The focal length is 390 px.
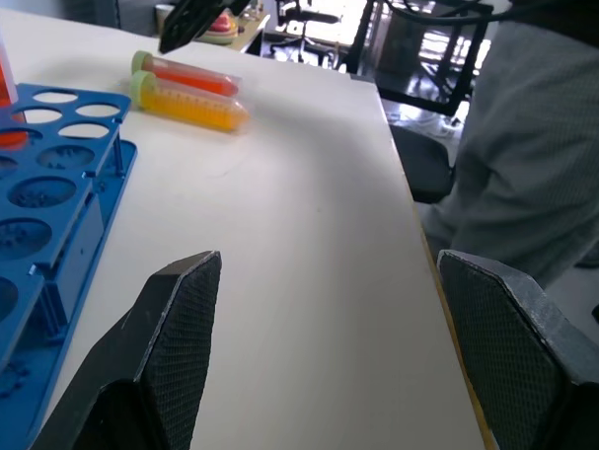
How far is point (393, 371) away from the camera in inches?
7.41

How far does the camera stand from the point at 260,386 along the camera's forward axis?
0.17 m

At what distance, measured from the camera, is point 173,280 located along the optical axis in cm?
7.6

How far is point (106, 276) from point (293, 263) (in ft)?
0.35

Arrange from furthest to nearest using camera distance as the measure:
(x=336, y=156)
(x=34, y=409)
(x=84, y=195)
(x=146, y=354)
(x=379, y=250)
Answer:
(x=336, y=156), (x=379, y=250), (x=84, y=195), (x=34, y=409), (x=146, y=354)

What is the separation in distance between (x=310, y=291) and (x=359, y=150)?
0.684 feet

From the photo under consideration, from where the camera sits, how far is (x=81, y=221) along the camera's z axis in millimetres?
188

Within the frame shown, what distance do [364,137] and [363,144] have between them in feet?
0.06

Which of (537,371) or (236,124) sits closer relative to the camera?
(537,371)

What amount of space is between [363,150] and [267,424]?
0.960 feet

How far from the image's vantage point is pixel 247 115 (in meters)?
0.39

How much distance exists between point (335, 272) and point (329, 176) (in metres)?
0.12

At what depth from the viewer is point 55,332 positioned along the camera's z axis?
6.62 inches

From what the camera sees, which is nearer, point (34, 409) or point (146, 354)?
point (146, 354)

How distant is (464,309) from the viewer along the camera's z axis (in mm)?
90

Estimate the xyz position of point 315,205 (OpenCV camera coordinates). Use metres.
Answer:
(0.012, -0.015, 0.298)

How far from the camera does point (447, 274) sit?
0.10m

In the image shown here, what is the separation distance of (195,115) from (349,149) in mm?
157

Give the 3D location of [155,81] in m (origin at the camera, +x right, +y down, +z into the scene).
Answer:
(-0.143, -0.143, 0.382)

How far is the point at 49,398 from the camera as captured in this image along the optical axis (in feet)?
0.49

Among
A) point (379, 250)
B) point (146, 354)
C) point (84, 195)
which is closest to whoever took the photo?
point (146, 354)

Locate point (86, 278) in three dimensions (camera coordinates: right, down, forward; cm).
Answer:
(-11.1, 2.8, 19.9)
